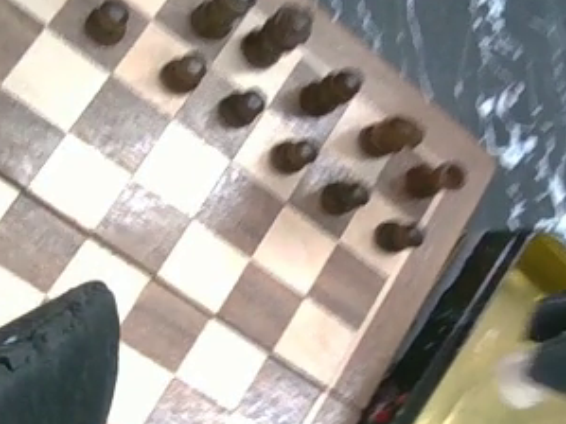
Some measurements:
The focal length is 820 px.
From the lens, the surface at column 398, row 290 is about 38.3 cm away.
Measured point to point, the surface at column 21, row 169 and the surface at column 398, row 290 are 17.3 cm apart.
As the crow flies, the surface at column 61, row 237 to the surface at column 233, row 400 is 9.9 cm.
The camera sees the surface at column 233, row 400 at a depth of 35.4 cm.
distance from the surface at column 118, row 110 to the surface at column 186, row 245 is roughly 6.2 cm
From the lens, the surface at column 186, row 245 is about 34.9 cm away.
Seen from the camera, the surface at column 118, row 110 lies at a depth of 34.2 cm.
